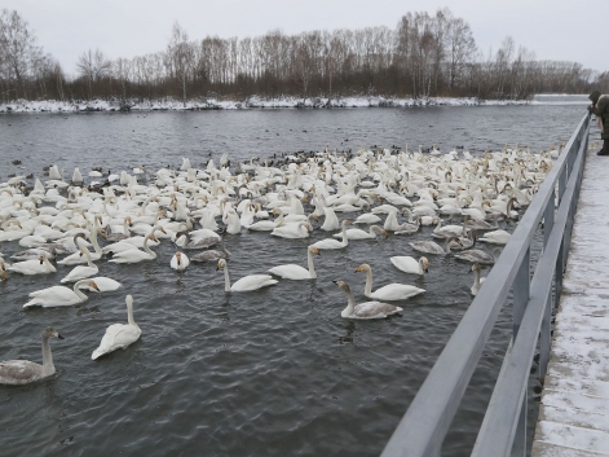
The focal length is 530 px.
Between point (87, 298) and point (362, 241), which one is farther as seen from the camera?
point (362, 241)

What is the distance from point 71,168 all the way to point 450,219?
20341 millimetres

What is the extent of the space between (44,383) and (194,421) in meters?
2.30

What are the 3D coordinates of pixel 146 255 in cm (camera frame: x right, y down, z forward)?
(-341, 58, 1179)

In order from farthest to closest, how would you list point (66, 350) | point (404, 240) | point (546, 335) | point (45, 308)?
point (404, 240), point (45, 308), point (66, 350), point (546, 335)

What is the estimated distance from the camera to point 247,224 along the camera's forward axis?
14232 millimetres

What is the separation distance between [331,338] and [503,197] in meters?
9.17

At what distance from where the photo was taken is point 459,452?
5.48 m

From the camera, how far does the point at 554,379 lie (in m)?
3.71

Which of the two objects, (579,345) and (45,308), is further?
(45,308)

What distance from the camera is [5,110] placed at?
70.0 metres

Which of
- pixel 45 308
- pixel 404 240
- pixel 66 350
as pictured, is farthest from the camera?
pixel 404 240

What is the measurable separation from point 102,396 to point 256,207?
902 centimetres

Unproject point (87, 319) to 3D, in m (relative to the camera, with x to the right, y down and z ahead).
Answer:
(-3.61, 1.50, 9.16)

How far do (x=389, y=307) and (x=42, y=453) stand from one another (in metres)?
5.12

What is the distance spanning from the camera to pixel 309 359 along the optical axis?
7.50 metres

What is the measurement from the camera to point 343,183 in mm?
18238

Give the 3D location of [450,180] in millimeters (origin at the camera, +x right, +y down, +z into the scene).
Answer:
(5140, -1682, 18390)

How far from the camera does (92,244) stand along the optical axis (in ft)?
40.6

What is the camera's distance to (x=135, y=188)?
62.2 ft

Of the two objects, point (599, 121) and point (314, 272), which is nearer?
point (314, 272)

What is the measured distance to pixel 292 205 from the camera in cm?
1502

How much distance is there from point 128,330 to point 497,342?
5.38 metres
